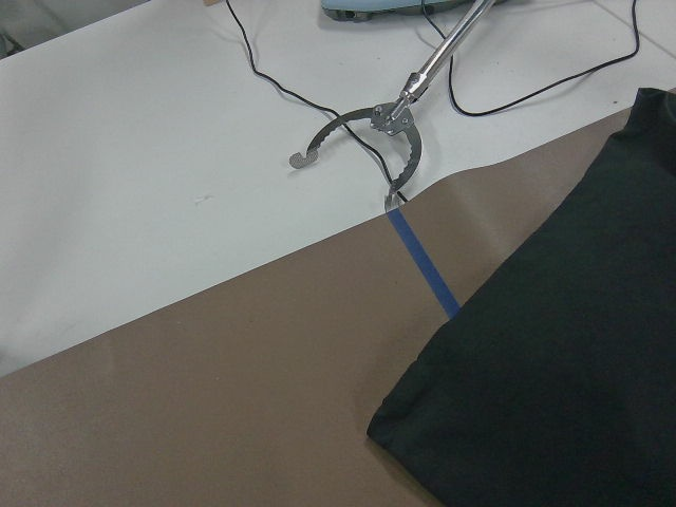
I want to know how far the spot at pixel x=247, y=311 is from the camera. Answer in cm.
35 centimetres or so.

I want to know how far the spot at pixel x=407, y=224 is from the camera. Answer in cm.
37 centimetres or so.

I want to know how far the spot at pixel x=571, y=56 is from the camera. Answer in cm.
59 centimetres or so.

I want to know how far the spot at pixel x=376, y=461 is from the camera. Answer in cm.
29 centimetres or so.

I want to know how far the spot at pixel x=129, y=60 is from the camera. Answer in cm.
75 centimetres or so.

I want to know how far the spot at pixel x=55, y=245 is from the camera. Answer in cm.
56 centimetres or so.

